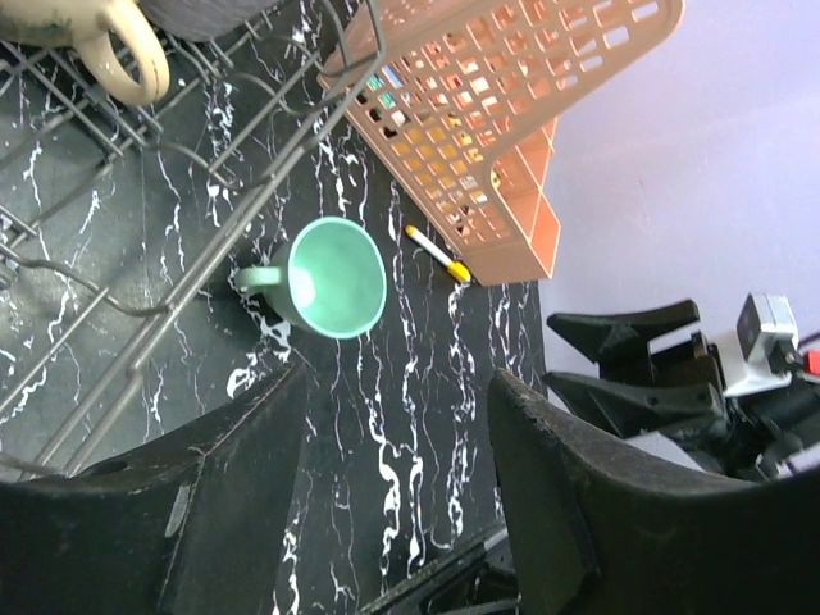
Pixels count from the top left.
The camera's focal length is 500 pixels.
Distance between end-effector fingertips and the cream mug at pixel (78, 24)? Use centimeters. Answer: 22.9 cm.
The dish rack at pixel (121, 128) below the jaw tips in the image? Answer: No.
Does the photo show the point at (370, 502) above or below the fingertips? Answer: The point at (370, 502) appears below the fingertips in the photo.
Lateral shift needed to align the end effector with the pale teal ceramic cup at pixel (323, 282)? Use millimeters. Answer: Close to 62 mm left.
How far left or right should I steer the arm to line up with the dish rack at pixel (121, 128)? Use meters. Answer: Roughly 0.169 m left for the dish rack at pixel (121, 128).
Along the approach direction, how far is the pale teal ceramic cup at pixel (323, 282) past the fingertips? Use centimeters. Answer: I'd say 19.5 cm.
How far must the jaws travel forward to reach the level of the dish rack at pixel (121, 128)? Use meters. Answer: 0.195 m or so.
